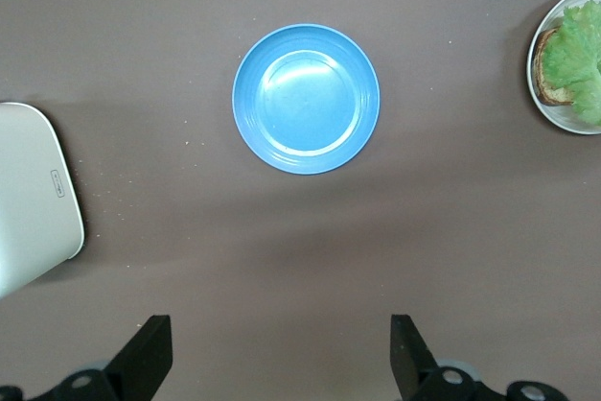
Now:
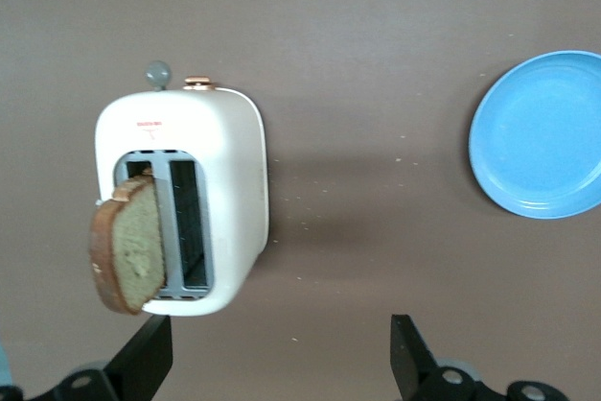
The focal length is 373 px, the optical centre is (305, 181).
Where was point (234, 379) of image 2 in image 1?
hidden
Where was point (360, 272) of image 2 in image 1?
[181, 251]
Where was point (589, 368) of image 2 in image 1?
[403, 301]
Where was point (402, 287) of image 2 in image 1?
[222, 258]
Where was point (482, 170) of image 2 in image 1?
[257, 141]
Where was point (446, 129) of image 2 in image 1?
[221, 108]
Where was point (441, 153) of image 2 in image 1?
[223, 131]
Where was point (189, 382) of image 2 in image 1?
[50, 388]
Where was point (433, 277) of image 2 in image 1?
[247, 244]
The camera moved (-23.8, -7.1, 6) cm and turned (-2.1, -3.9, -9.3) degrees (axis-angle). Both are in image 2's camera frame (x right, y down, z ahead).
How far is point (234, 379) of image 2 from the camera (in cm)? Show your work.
Match in image 1: hidden, so can't triangulate
Depth by eye ≈ 57.5 cm
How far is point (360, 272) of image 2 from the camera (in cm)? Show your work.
Match in image 1: (181, 251)
Lens distortion: small
Corrected for the turn = (181, 251) rotated by (2.1, 3.9, 9.3) degrees = (201, 217)
Disparity in x = 201 - 360 = -159 px
Pixels from centre = 201 - 305 = -104 px
Depth = (focal length · move right - pixels from centre · move ahead) / disparity = (373 · (-23.8) - (-104) · 6) / (-159) = (-8877.4 - (-624)) / (-159) = -8253.4 / (-159) = 51.9 cm
